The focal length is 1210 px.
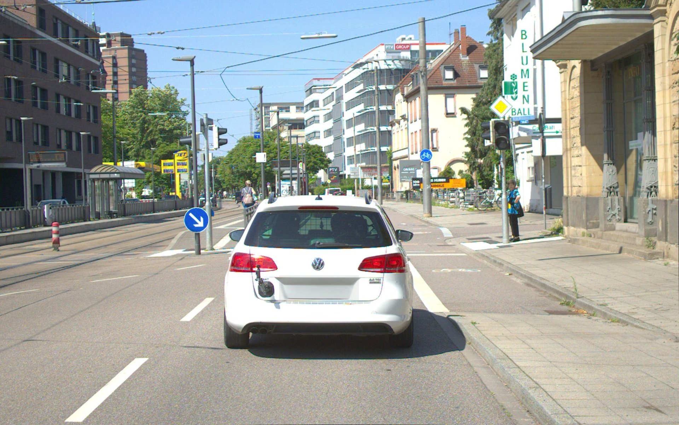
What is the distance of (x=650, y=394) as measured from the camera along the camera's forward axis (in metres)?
8.49

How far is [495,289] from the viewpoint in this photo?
18.2 m

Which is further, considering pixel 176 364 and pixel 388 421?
pixel 176 364

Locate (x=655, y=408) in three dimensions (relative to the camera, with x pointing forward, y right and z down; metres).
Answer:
(7.93, 2.08, 1.30)

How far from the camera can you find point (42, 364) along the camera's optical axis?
10.7 metres

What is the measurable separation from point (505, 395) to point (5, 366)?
455 cm

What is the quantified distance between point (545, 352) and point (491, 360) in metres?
0.48

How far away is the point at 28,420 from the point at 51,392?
4.16ft

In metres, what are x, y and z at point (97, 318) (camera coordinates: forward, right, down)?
(14.71, -2.92, 1.33)

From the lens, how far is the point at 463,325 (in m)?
13.5

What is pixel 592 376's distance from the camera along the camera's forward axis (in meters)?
9.35

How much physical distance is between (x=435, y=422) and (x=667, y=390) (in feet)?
6.03

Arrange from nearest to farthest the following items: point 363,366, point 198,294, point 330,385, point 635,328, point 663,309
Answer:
point 330,385 → point 363,366 → point 635,328 → point 663,309 → point 198,294

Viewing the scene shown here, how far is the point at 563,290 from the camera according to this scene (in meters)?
17.4

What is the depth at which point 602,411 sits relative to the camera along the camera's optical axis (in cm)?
783

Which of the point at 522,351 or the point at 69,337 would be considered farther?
the point at 69,337

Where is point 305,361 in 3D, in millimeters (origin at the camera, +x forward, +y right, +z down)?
(10736, -287, 1346)

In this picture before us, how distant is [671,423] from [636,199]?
19.2 metres

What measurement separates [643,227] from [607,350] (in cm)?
1426

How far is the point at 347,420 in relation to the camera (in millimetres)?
8020

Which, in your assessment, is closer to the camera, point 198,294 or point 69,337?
point 69,337

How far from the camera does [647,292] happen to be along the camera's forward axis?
53.2ft

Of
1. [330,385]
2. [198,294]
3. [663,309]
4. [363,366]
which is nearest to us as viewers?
[330,385]
